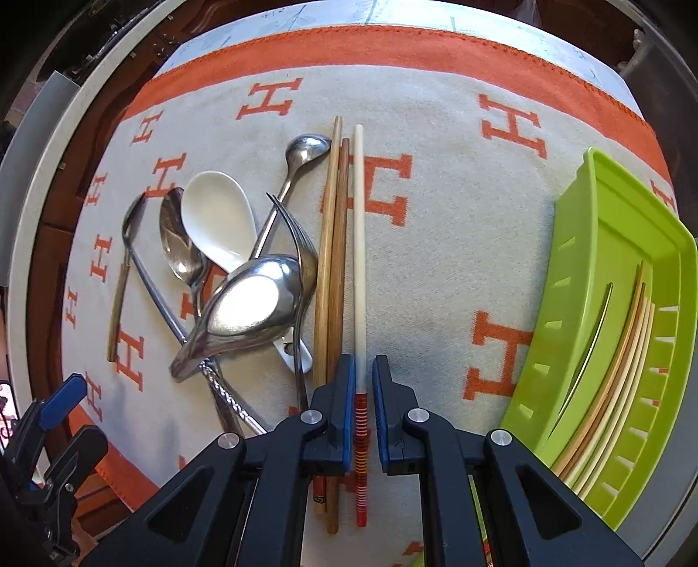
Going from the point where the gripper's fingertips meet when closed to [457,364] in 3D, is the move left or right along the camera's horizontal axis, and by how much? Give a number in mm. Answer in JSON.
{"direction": "right", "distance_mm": 47}

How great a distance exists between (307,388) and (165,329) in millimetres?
113

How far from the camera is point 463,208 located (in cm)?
12.8

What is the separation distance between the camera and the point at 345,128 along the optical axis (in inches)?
5.52

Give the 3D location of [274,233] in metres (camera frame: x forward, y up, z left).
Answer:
(0.140, 0.037, 0.048)

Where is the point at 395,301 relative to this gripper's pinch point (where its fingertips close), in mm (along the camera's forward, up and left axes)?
(1, 36, -16)

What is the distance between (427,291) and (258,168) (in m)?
0.126

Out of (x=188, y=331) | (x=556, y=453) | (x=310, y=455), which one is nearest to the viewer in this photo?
(x=310, y=455)

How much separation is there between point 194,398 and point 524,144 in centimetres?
26.9

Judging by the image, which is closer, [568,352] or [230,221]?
[568,352]

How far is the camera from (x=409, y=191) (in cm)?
13.2

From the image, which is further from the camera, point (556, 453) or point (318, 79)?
point (318, 79)

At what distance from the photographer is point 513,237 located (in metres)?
0.124

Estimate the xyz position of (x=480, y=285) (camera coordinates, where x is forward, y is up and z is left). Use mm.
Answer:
(125, 7, -60)

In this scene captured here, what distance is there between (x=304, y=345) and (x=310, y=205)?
0.076 metres

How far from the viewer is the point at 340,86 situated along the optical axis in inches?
5.66

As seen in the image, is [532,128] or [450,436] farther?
[532,128]

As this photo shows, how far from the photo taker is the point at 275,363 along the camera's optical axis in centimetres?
13.6

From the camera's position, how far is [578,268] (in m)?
0.085

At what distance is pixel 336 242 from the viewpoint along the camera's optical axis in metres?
0.132

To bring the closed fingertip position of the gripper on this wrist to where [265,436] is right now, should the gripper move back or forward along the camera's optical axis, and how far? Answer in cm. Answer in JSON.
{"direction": "back", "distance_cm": 5.6}

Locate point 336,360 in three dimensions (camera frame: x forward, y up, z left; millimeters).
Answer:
(130, -30, 12)

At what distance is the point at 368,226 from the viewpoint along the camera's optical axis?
0.134 metres

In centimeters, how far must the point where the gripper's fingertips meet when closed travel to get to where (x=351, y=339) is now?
1.8

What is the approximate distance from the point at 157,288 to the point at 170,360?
52mm

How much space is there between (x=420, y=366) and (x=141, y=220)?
238 millimetres

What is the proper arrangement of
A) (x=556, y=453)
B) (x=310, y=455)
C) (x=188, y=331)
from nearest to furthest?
(x=310, y=455)
(x=556, y=453)
(x=188, y=331)
